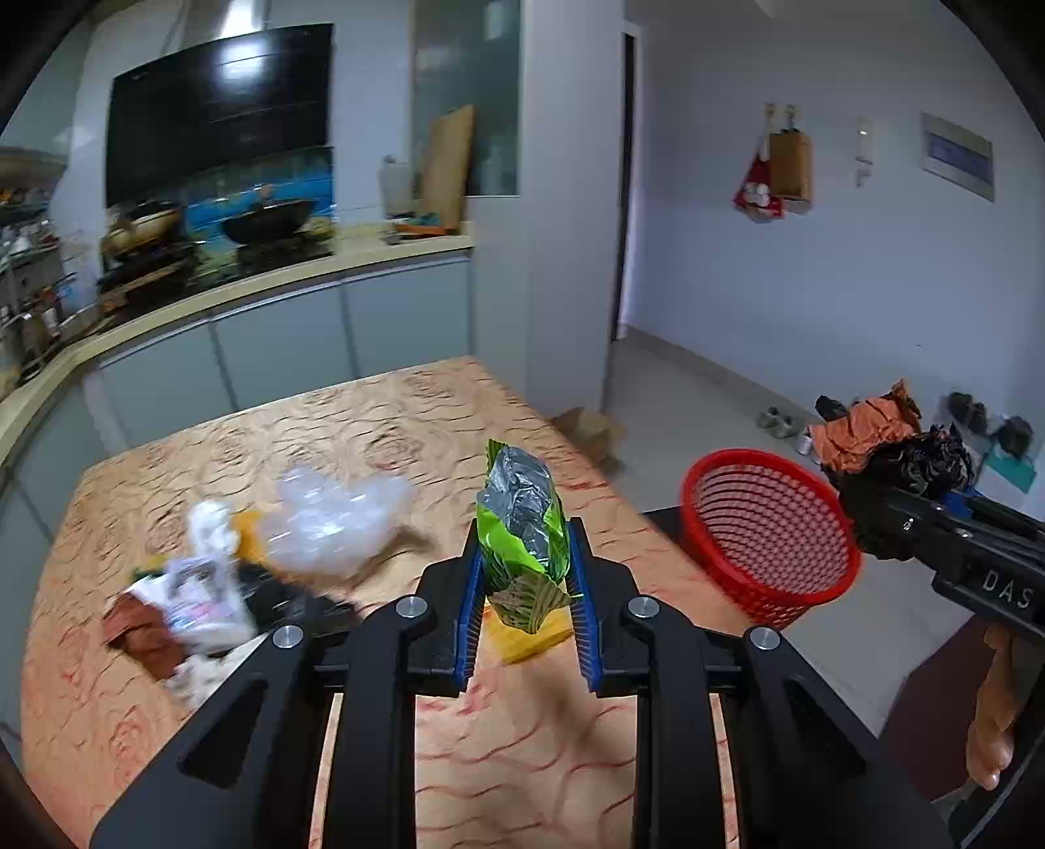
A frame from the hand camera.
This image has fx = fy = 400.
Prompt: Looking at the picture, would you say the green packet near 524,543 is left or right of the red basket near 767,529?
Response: left

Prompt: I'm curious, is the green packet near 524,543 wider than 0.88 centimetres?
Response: Yep

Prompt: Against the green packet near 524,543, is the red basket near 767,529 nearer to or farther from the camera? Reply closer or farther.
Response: farther

